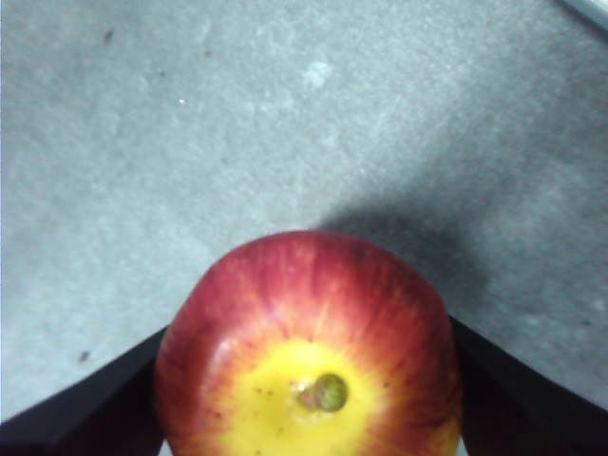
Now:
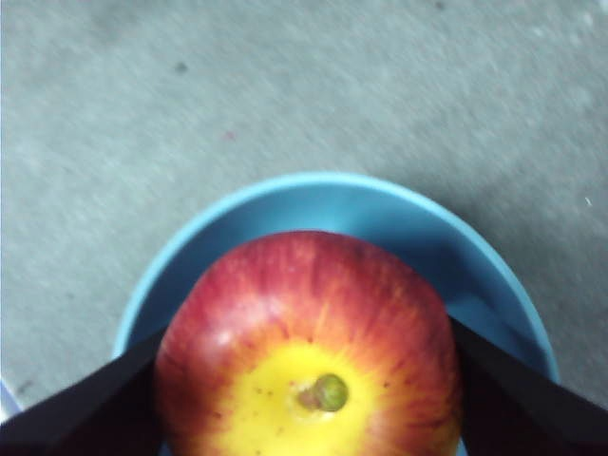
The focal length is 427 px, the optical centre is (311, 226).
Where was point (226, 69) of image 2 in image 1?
hidden
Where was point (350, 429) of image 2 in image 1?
moved
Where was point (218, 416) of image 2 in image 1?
moved
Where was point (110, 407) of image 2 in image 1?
on the gripper
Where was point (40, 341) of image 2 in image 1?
out of view
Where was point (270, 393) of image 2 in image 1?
moved
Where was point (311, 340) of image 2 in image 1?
moved
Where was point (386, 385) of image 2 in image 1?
moved
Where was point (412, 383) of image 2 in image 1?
moved
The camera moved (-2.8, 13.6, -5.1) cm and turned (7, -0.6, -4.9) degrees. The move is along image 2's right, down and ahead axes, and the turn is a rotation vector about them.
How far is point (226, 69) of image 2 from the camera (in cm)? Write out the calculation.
Match in image 1: hidden, so can't triangulate
Depth by eye ≈ 20.0 cm
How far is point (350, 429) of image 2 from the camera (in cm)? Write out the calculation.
Match in image 1: it moved, so can't triangulate
Depth by eye ≈ 8.5 cm
